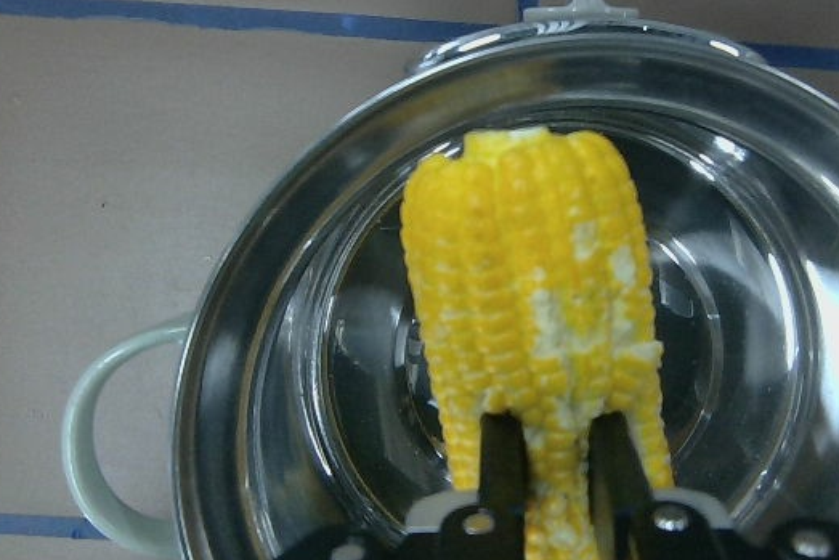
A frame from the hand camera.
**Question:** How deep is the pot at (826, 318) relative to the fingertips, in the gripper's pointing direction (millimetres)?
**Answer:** 88

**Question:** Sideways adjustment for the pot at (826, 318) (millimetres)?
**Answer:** 99 to the right

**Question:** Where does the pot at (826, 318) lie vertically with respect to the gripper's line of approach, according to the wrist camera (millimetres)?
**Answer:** 7 up

